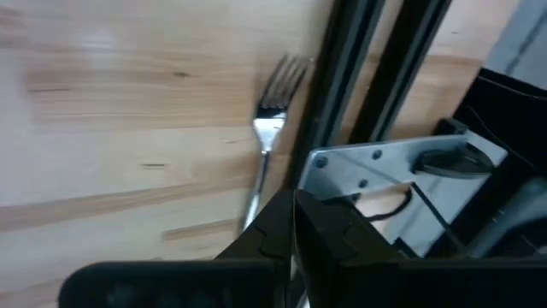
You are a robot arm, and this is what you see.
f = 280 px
The real-world distance between the silver fork at <269, 140> and the spot at pixel <126, 159> is approximately 98 mm.
The silver fork at <269, 140> is at a depth of 211 mm.
Of the spot at pixel <24, 150> and the spot at pixel <126, 159>, the camera is closer to the spot at pixel <24, 150>.
The spot at pixel <379, 75> has a depth from the camera of 211 mm.
Between the spot at pixel <379, 75> and the spot at pixel <351, 159>, the distance is 68 mm.
